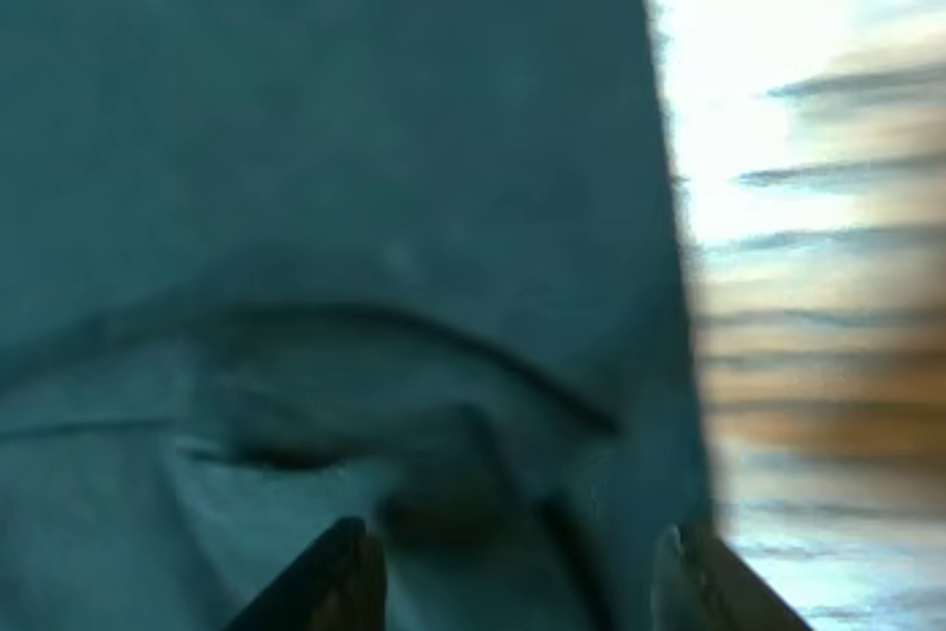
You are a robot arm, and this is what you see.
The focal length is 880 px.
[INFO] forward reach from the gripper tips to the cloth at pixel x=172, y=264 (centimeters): 5.6
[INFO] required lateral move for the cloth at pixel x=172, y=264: left
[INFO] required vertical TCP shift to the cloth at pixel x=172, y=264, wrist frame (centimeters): up 0.9
